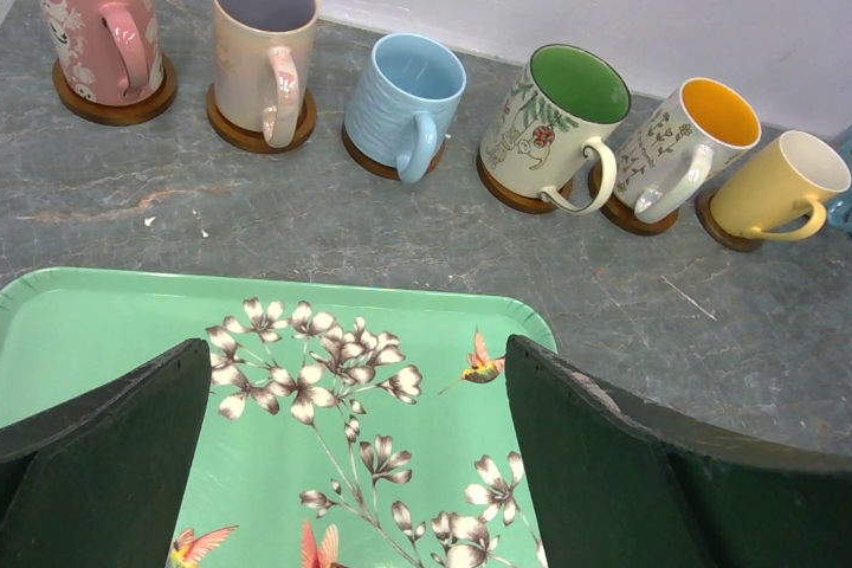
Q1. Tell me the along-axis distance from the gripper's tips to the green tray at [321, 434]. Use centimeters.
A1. About 7.6 cm

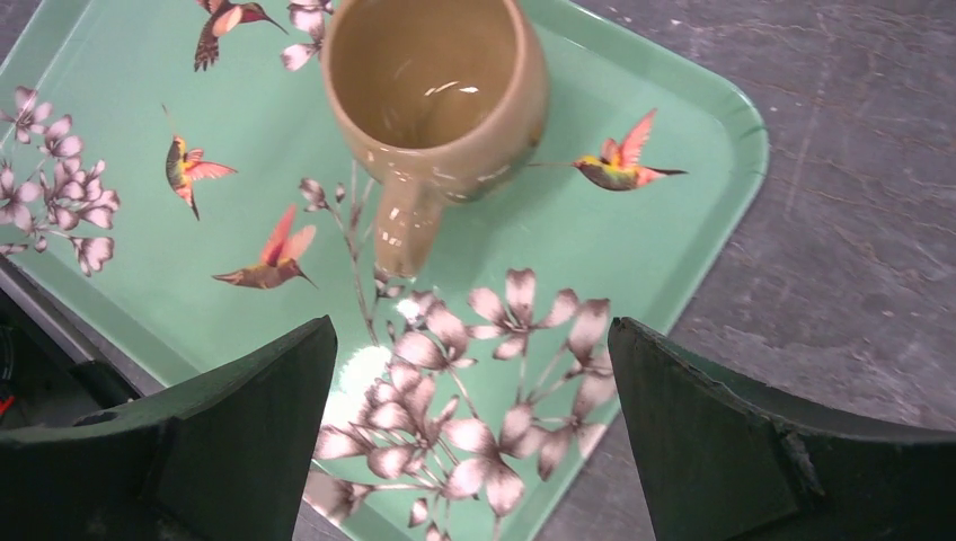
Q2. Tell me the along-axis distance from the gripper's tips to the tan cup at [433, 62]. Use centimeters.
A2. About 16.8 cm

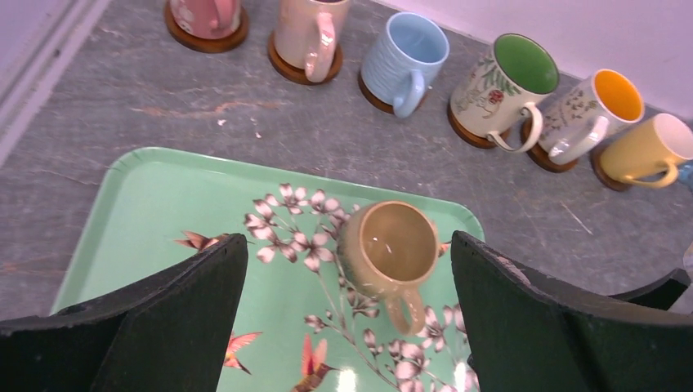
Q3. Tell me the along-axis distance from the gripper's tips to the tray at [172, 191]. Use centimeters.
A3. About 17.2 cm

